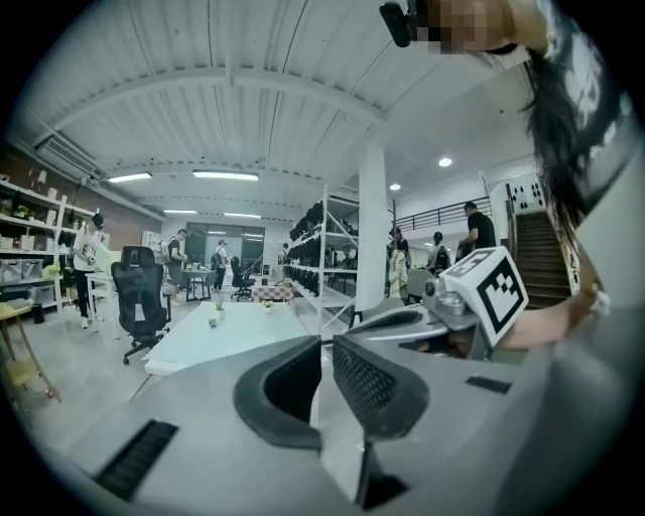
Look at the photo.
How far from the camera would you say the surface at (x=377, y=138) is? Estimated at 159.8 centimeters.
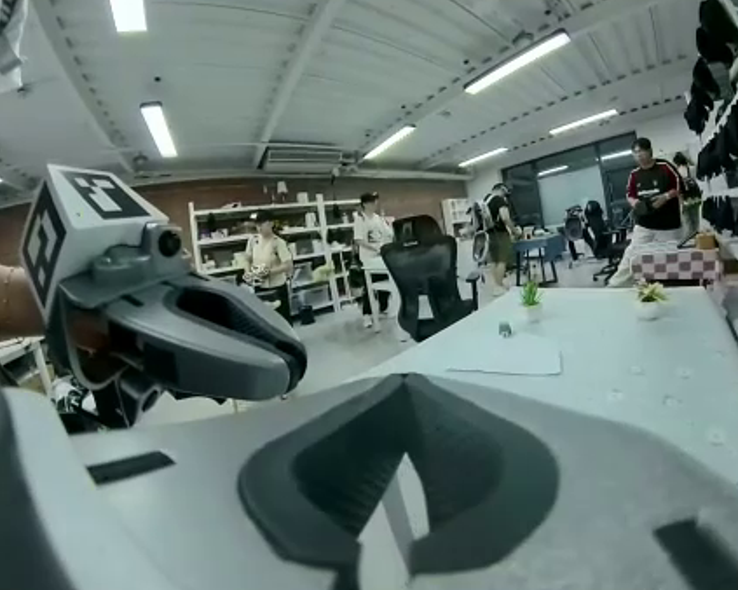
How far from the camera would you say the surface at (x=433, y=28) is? Estimated at 157.2 centimeters.
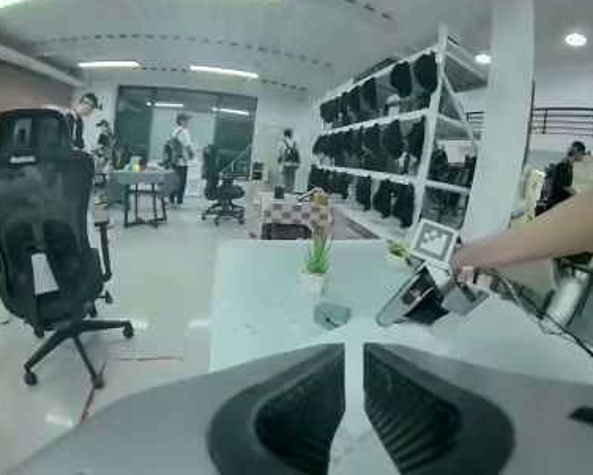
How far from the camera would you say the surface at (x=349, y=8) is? Estimated at 189.4 centimeters.
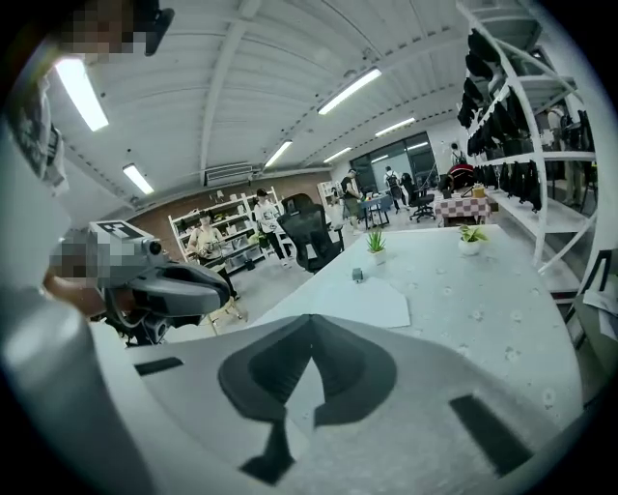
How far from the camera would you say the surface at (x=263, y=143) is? Estimated at 311.6 centimeters.
